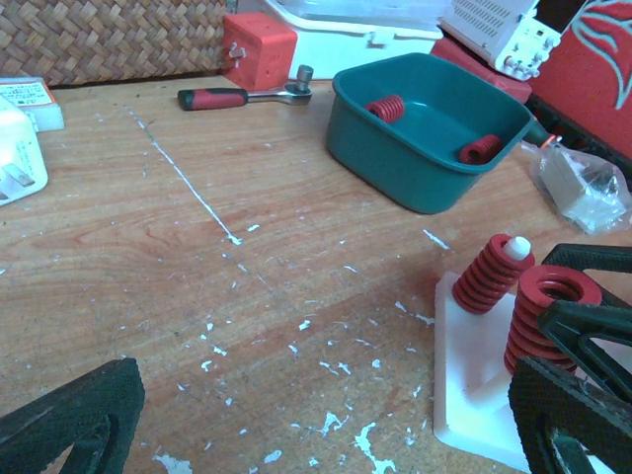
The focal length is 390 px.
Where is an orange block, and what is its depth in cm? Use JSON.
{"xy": [258, 43], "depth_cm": 37.9}
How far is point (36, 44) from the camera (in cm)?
28.6
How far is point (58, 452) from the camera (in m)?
0.068
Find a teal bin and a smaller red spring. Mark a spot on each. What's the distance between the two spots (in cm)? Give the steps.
Teal bin: pixel (407, 157), depth ≈ 31.2 cm
Smaller red spring: pixel (492, 274), depth ≈ 24.2 cm
Offset in the image plane ≈ 9.7 cm
Depth offset = 31.2 − 24.2 = 7.0 cm
Total distance = √(offset in the image plane² + depth offset²) = √(9.7² + 7.0²) = 12.0 cm
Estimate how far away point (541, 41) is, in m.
0.564
